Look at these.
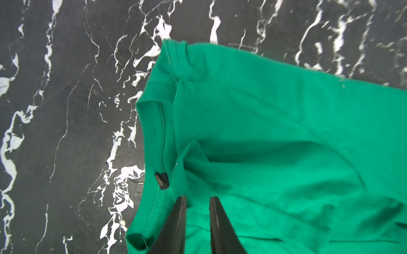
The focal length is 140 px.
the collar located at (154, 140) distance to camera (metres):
0.15
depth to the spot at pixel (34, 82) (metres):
0.16
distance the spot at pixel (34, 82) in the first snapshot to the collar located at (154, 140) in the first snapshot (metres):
0.15
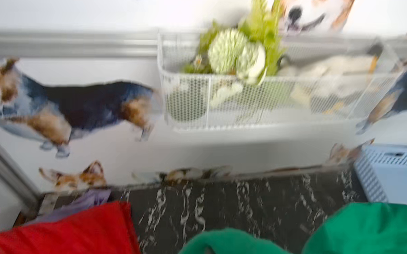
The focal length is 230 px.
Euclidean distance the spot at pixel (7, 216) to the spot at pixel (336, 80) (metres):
0.76
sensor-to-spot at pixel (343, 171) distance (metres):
0.72
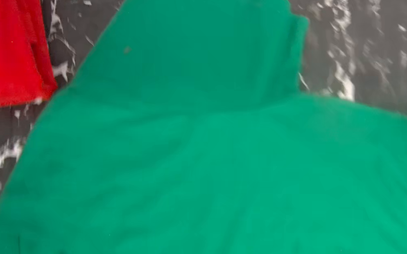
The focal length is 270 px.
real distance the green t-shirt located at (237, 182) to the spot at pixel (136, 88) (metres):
0.12
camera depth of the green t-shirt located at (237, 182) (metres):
0.25
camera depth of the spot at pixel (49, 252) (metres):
0.23
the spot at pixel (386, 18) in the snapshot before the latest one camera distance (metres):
0.40
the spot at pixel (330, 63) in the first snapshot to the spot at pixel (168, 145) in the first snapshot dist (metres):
0.18
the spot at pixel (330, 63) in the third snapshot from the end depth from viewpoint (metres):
0.14
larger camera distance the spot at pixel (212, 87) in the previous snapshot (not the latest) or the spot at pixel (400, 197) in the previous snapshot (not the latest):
spot at pixel (400, 197) in the previous snapshot (not the latest)
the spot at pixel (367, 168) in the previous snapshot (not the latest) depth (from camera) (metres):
0.66
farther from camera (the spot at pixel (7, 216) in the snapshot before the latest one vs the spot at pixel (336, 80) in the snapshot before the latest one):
spot at pixel (7, 216) in the snapshot before the latest one
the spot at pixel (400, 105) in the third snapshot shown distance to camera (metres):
0.27
